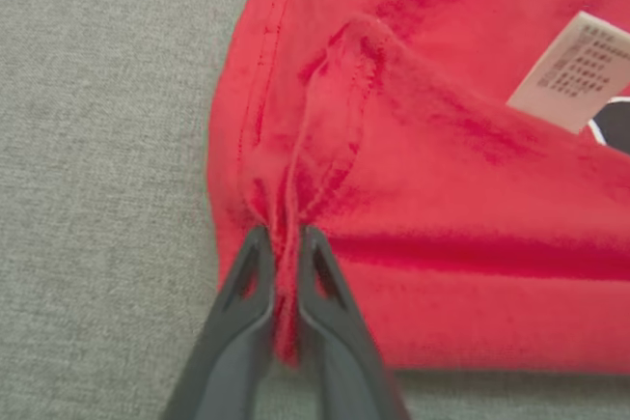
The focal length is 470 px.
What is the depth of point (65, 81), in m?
0.165
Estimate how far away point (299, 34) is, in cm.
16.9
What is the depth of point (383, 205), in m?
0.127
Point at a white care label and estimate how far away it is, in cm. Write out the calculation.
Location: (584, 70)
Opposite edges: (550, 122), (622, 30)
Span in the image = √((622 − 550)² + (122 − 30)²) = 117 px
True span ≈ 3.3 cm
Distance from the camera = focal length × true span ÷ span in the image = 470 × 3.3 ÷ 117 = 13.3 cm
